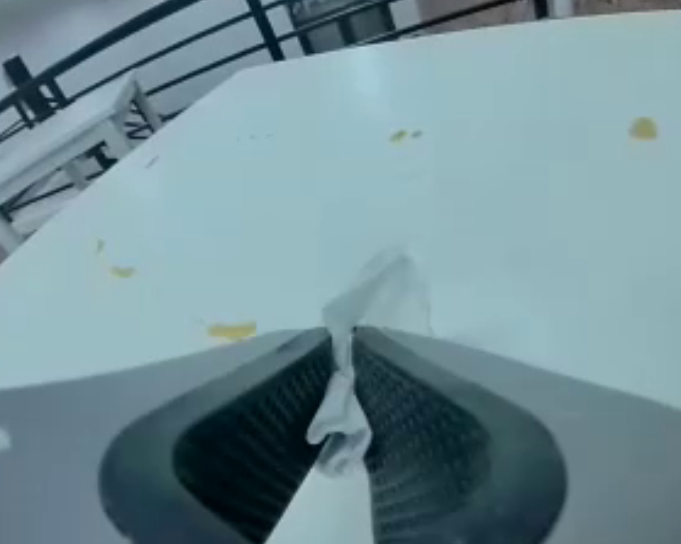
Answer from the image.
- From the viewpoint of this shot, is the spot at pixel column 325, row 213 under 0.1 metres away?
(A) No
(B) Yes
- A
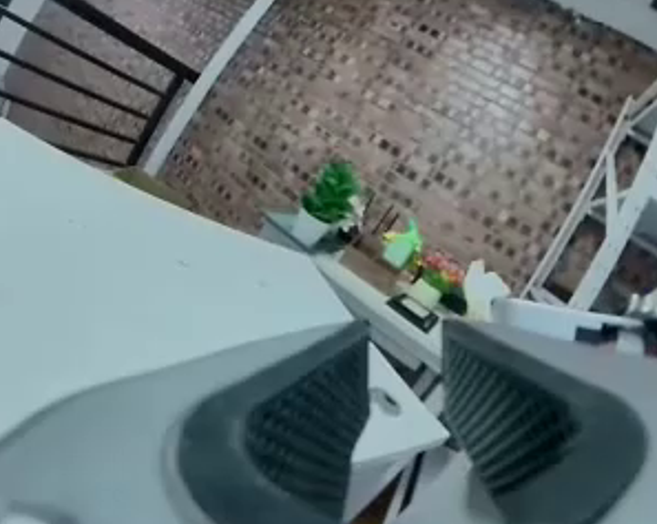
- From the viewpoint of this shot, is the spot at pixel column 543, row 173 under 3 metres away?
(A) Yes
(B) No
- A
